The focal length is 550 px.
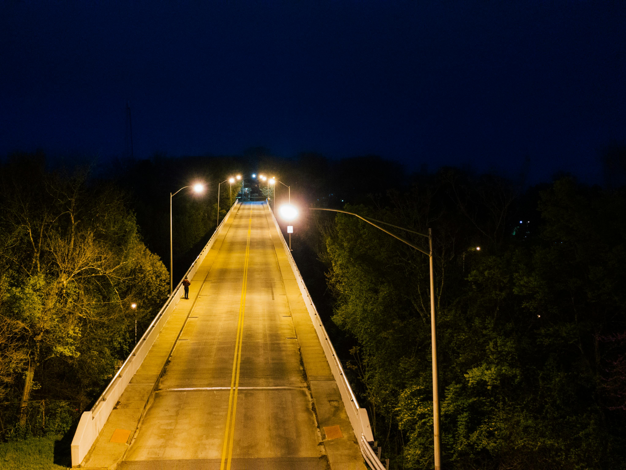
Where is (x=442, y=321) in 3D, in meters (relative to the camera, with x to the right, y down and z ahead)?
(5.75, 3.88, 24.96)

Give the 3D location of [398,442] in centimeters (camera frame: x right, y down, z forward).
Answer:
(395, 967, 2592)

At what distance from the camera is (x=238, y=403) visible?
62.2 feet

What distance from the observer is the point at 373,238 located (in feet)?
116

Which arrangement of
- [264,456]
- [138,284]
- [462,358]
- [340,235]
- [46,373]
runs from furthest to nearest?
1. [340,235]
2. [138,284]
3. [46,373]
4. [462,358]
5. [264,456]

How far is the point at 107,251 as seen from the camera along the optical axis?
91.4 feet

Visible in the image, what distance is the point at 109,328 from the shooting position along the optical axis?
26341 mm

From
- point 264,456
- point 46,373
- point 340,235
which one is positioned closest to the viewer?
point 264,456

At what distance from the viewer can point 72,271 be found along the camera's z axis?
83.2 ft

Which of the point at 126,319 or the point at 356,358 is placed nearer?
the point at 126,319

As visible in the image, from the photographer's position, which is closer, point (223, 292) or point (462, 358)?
point (462, 358)

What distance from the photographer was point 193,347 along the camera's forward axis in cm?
2475

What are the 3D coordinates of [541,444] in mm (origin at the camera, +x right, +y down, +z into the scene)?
(7368, 6757, 18251)

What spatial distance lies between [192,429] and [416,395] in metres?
10.2

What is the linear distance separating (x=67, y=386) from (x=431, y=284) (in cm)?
2230

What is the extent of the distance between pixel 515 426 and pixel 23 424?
62.7 feet

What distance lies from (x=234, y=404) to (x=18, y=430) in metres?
9.35

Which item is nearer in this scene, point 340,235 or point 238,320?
point 238,320

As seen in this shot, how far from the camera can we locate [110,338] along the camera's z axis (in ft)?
87.0

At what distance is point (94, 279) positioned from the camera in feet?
96.4

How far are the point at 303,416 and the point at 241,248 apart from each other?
37035 millimetres

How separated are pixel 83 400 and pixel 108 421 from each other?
1017 cm

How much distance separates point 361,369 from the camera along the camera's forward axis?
33.1 m
